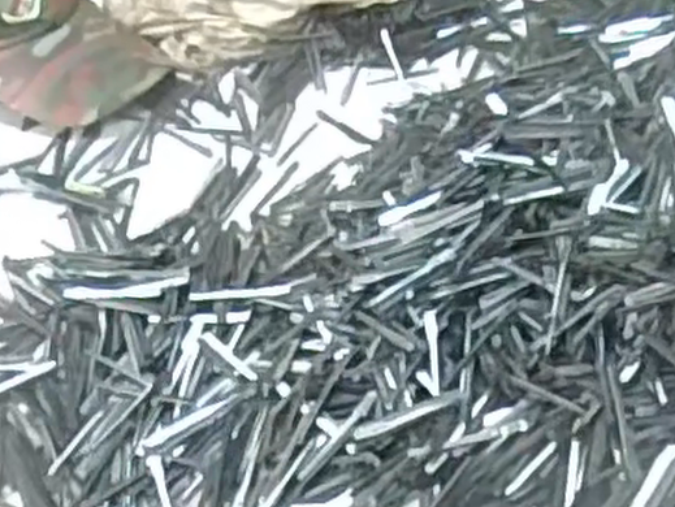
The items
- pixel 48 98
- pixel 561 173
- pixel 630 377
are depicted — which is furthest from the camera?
pixel 48 98

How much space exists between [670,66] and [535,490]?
316mm

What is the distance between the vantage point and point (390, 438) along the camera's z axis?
0.606 m

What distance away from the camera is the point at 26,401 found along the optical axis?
0.665 m

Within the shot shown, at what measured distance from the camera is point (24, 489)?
2.016 ft

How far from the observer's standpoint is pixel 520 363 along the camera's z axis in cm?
60.1

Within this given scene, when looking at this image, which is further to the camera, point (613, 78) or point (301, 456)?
point (613, 78)

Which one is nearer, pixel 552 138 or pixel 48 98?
pixel 552 138

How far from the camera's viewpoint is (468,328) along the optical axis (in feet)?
2.066

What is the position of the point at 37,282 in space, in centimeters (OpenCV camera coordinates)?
(-22.5, 2.2, 75.6)

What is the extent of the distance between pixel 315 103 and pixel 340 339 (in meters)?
0.318

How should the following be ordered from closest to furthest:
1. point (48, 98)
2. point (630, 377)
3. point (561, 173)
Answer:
point (630, 377) → point (561, 173) → point (48, 98)

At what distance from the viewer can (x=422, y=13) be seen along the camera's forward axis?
98.9 cm

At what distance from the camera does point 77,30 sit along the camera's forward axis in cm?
93.5

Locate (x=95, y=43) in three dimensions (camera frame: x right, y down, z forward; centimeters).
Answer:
(-22.5, -19.5, 93.9)

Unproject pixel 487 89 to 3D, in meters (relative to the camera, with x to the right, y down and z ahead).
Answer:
(0.111, -0.123, 0.758)

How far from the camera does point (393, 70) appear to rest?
0.927 metres

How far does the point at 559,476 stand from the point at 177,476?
0.222 m

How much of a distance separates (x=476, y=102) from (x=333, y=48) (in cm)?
24.3

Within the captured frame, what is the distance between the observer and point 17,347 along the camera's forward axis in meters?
0.704

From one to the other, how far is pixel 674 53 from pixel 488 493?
0.342 meters

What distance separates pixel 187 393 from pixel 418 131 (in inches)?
10.00
